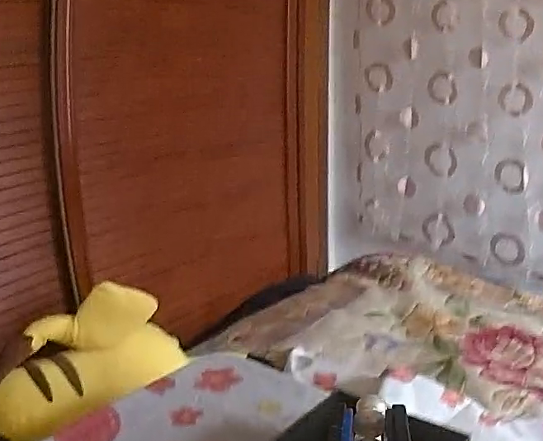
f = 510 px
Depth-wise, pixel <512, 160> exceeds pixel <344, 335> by 0.79 m.
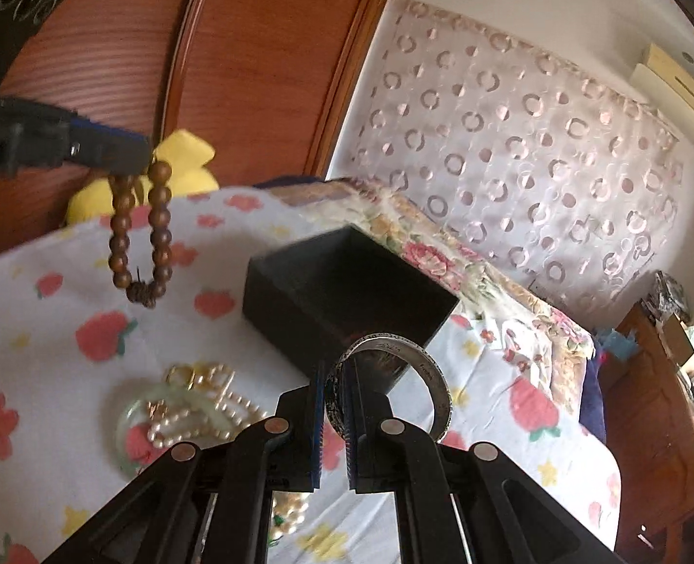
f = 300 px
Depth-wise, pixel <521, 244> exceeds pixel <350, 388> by 1.62 m.
